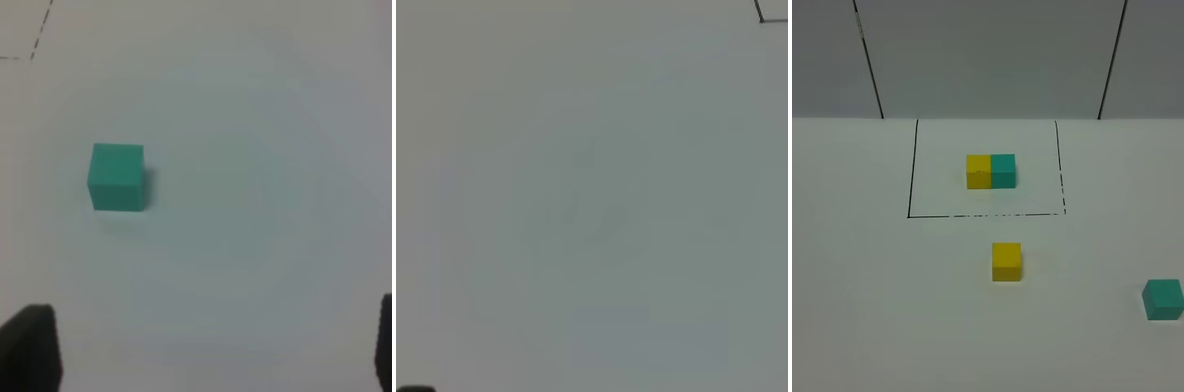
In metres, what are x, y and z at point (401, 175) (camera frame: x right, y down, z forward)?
(-0.106, -0.011, 0.423)

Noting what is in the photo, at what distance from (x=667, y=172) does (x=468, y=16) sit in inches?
6.99

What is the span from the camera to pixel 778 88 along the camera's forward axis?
0.460m

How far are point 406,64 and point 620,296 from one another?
0.208 m

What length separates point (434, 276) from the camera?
1.264 ft

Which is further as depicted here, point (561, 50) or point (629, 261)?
point (561, 50)

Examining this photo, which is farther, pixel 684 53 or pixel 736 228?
pixel 684 53

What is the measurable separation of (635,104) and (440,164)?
121 mm

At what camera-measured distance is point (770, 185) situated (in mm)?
417

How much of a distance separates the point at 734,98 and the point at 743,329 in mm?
157

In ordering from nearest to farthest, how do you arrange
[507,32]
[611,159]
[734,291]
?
1. [734,291]
2. [611,159]
3. [507,32]

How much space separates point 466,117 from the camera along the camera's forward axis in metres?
0.448

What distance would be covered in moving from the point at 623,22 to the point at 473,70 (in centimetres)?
10.5

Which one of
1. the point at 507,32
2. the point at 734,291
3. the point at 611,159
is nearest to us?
the point at 734,291

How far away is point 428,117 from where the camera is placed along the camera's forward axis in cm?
44.8

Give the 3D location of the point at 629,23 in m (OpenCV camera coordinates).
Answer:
(0.025, -0.114, 0.495)

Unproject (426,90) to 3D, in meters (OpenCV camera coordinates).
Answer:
(-0.100, -0.064, 0.460)

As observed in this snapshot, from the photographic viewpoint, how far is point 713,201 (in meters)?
0.411

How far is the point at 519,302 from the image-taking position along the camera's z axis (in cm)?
37.5

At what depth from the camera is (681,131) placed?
17.34 inches

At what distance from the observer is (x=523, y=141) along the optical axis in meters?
0.437

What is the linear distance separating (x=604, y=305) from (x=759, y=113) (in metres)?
0.162

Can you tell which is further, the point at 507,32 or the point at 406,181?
the point at 507,32
